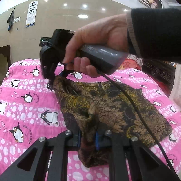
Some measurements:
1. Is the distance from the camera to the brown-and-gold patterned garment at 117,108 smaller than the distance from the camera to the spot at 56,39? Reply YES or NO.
NO
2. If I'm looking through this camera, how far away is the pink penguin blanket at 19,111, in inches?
About 7.2 inches.
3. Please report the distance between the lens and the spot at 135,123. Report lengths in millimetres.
I'd estimate 218 millimetres.
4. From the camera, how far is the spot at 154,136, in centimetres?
About 17.7 centimetres from the camera.
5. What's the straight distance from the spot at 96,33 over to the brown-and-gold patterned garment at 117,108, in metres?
My estimate is 0.220 metres.
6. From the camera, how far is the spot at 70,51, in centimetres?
It's 13.0 centimetres away.
